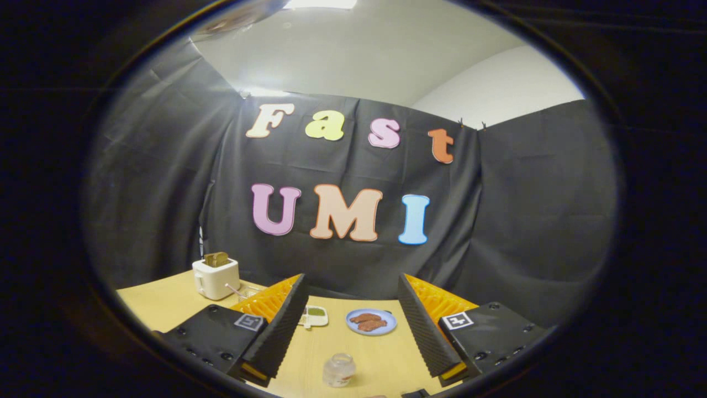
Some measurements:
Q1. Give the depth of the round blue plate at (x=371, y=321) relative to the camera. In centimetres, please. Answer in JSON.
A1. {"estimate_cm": 53.2}

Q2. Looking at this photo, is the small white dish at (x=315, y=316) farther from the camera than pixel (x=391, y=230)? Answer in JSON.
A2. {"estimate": false}

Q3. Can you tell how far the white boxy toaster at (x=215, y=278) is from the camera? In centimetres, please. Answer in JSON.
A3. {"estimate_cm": 46.7}

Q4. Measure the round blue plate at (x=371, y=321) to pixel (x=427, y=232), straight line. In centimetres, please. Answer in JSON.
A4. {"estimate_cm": 60.0}

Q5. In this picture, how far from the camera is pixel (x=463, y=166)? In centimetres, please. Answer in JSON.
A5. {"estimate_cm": 95.4}

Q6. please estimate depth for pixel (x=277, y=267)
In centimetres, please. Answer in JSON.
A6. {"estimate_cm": 90.4}

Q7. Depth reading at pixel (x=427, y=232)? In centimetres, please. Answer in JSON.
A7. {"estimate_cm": 92.1}

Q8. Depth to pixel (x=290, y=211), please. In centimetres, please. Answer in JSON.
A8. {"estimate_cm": 92.9}

